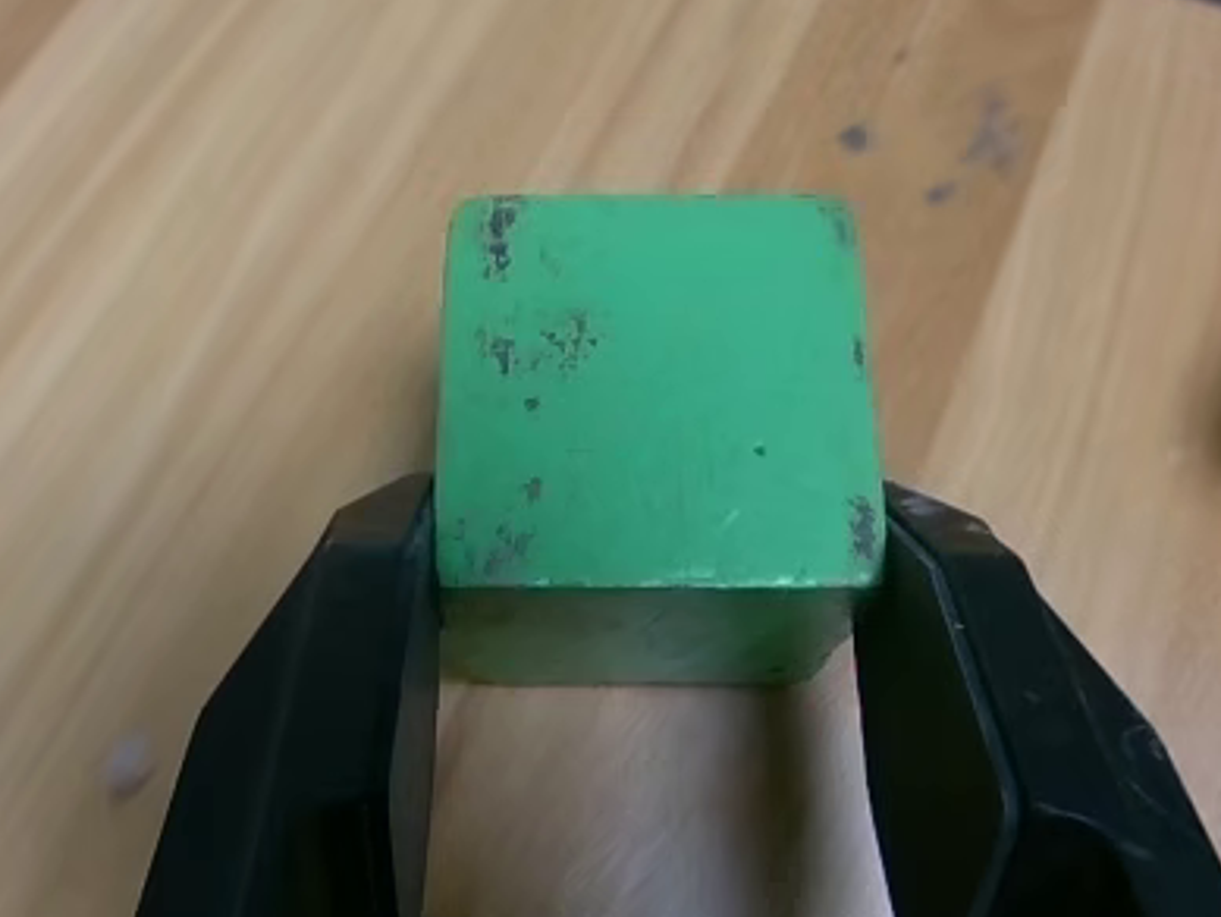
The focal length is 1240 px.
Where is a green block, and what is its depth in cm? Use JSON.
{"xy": [660, 428], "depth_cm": 10.5}
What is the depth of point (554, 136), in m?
0.174
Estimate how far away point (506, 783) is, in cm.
13.8
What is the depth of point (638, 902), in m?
0.132
